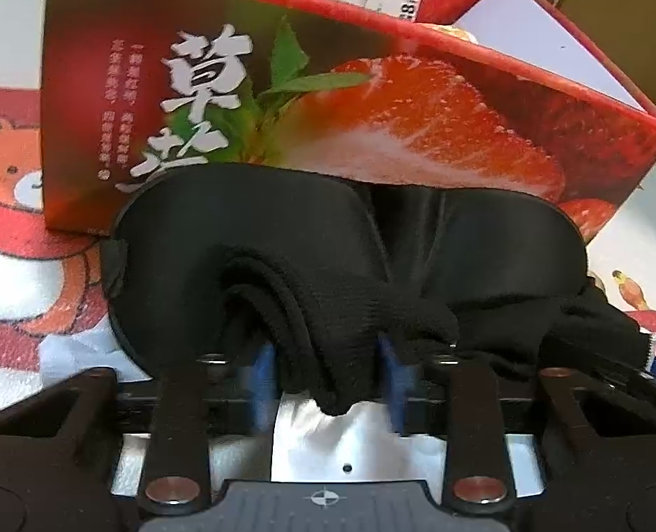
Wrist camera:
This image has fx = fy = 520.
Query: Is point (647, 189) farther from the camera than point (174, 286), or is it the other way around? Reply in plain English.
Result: Point (647, 189) is further.
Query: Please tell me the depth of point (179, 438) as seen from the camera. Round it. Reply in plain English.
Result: Looks like 8 cm.
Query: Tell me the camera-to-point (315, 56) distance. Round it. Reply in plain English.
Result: 17 cm.
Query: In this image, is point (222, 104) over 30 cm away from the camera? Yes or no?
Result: no
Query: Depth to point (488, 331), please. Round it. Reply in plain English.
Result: 19 cm from the camera.
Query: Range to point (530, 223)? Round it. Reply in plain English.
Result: Looks like 23 cm.
